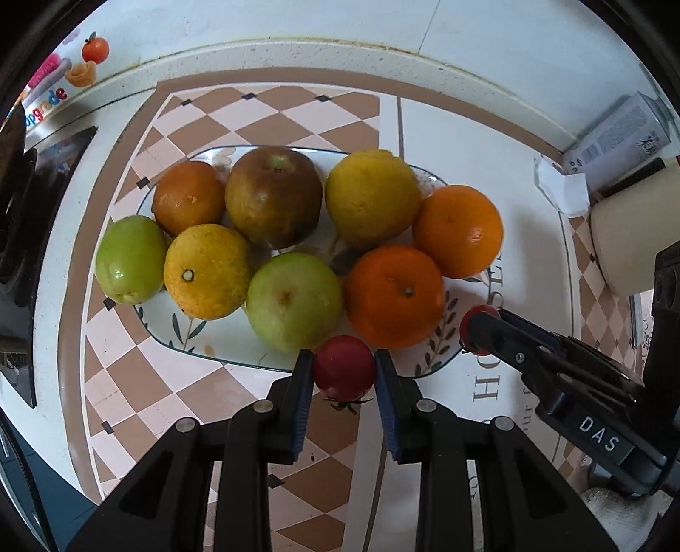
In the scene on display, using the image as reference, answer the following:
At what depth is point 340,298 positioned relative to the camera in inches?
5.42

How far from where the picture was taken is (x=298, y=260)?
0.430 feet

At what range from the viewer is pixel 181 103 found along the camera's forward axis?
0.687 feet

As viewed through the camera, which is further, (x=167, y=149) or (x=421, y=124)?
(x=421, y=124)

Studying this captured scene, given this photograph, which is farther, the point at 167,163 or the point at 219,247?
the point at 167,163

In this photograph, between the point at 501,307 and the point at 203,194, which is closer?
the point at 203,194

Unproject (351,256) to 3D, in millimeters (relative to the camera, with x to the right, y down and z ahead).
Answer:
(8, -23, 191)

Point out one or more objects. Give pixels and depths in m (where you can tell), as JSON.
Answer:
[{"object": "colourful box", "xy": [61, 91]}, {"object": "crumpled white tissue", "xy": [561, 187]}, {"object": "labelled bottle", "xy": [616, 136]}, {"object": "leaf-patterned plate", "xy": [221, 353], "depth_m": 0.150}, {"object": "brown apple", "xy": [274, 196], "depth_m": 0.135}, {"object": "cream container", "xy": [625, 242]}]

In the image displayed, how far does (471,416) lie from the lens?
188 millimetres

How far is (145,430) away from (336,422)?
6.72 inches

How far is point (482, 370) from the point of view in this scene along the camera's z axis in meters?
0.20

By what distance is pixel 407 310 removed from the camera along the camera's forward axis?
141 millimetres

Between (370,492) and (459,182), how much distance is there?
298 mm

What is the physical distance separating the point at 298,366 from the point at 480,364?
169 mm

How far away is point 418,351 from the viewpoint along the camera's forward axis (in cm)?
17.2

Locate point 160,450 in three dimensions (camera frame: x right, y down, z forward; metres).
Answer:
(-0.053, 0.048, 0.051)

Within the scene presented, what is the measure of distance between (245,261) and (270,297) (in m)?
0.03

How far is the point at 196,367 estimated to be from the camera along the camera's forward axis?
17.0 cm
